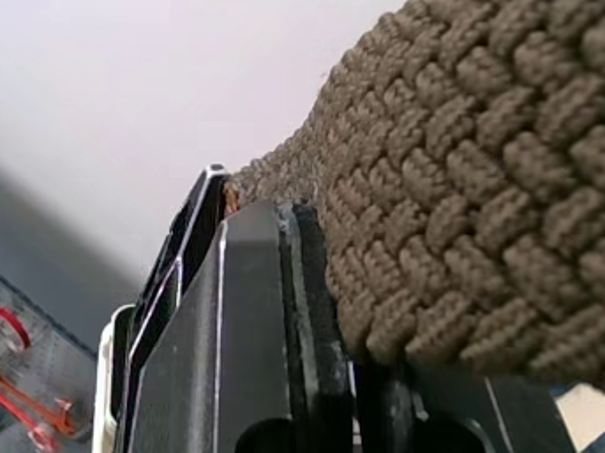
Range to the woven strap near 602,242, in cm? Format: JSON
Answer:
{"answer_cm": 5.7}
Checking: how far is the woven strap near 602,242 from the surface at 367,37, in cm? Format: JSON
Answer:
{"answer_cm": 3.2}
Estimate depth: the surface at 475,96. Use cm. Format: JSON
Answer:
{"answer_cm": 6.1}
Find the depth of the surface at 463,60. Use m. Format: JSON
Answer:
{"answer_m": 0.062}
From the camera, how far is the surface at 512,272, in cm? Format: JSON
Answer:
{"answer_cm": 5.8}
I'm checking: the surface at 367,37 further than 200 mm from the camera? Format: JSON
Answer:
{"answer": false}
